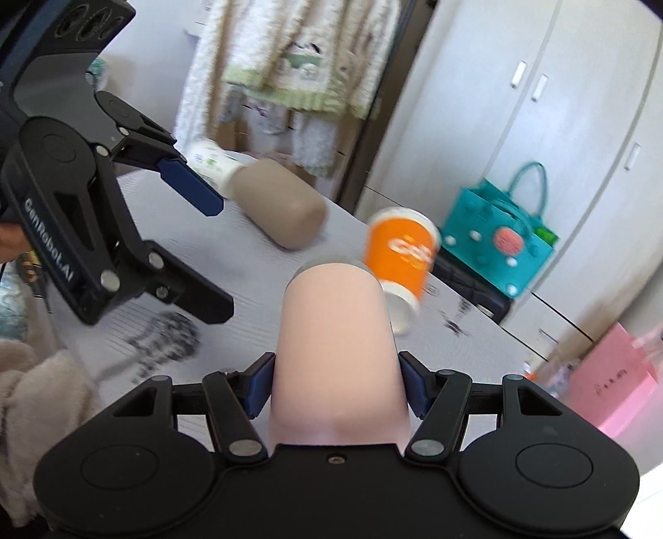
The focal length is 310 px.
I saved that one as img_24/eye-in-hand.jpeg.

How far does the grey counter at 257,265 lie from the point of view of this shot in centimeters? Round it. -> 32 cm
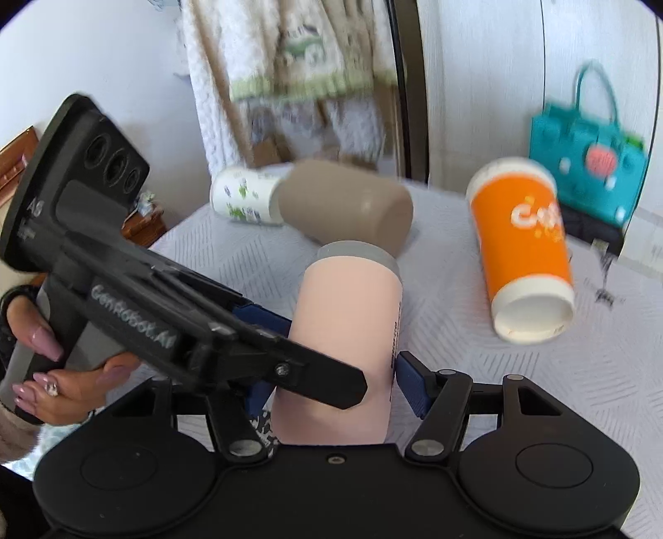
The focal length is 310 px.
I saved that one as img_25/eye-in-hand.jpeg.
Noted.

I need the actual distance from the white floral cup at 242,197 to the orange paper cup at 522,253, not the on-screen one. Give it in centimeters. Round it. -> 27 cm
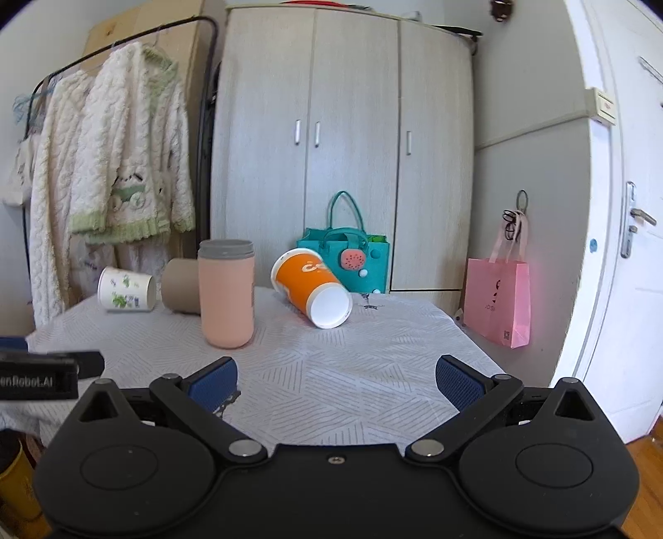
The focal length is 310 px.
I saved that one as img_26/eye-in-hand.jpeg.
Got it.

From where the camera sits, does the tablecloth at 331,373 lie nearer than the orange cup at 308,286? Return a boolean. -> true
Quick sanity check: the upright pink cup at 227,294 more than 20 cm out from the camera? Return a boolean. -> true
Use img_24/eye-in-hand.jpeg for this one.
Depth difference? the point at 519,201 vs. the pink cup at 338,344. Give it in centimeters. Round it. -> 67 cm
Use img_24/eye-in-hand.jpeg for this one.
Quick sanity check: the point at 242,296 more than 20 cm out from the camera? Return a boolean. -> true
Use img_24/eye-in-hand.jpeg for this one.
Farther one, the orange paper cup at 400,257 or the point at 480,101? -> the point at 480,101
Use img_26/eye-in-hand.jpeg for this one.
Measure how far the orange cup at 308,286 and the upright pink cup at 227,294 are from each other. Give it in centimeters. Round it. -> 13 cm
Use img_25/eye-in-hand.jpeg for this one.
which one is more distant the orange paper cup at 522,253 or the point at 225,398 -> the orange paper cup at 522,253
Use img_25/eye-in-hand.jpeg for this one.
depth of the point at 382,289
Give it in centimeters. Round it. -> 14 cm
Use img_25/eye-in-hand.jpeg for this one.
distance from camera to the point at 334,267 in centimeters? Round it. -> 15 cm
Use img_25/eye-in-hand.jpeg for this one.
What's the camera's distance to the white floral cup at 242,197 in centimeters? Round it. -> 31 cm
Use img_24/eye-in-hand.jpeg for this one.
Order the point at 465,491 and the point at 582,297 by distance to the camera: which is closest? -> the point at 465,491
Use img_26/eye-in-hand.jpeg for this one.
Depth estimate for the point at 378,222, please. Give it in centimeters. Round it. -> 115 cm
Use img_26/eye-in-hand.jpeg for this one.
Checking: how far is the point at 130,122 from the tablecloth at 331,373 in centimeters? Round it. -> 86 cm
